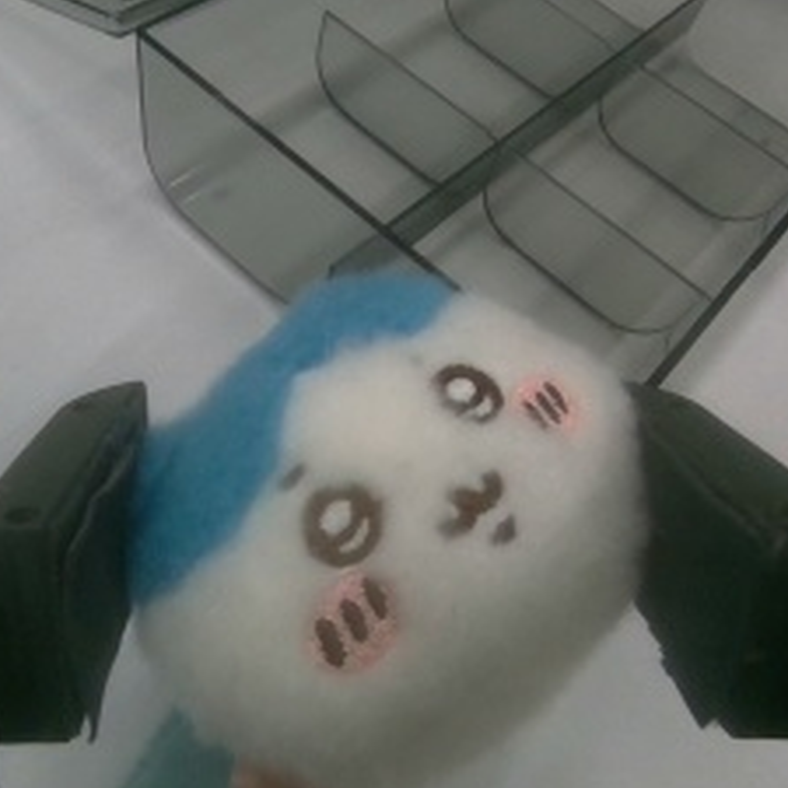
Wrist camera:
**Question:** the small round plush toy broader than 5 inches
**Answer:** no

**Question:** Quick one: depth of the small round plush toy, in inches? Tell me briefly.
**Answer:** 2.8 inches or so.

